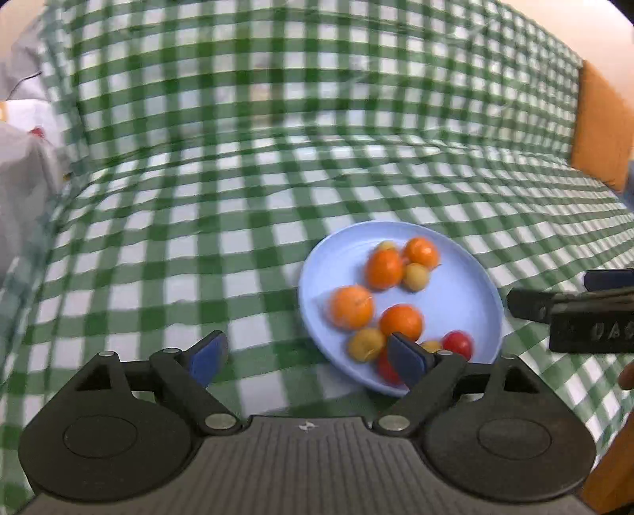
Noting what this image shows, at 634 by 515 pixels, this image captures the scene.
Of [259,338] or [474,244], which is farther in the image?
[474,244]

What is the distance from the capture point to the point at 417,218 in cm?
36.7

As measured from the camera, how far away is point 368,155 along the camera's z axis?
468 mm

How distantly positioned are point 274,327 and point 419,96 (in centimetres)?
54.5

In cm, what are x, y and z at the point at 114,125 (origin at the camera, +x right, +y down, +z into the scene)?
(-33.7, -24.1, 38.5)

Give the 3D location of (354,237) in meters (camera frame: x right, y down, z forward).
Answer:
(0.048, -0.029, 0.314)

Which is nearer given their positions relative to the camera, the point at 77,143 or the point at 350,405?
the point at 350,405

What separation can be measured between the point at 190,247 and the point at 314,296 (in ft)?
0.498

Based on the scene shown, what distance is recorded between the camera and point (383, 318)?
0.753 ft

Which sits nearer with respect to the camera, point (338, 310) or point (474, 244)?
point (338, 310)

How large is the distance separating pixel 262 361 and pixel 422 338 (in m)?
0.140

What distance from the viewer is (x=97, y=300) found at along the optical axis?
0.242m

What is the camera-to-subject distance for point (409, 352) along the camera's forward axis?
0.355 ft

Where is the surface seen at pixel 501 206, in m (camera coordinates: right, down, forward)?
(0.321, -0.097, 0.410)

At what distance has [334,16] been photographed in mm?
386

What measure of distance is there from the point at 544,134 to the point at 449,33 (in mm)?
471

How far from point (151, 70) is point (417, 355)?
530 millimetres

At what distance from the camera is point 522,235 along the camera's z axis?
0.373 m

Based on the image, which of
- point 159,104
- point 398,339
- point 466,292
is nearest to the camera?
point 398,339

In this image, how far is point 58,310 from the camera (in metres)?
0.222

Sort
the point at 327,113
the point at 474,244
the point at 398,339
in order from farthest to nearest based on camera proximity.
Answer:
1. the point at 327,113
2. the point at 474,244
3. the point at 398,339

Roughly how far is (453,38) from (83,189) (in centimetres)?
78.1

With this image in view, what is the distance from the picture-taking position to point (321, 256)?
0.287m
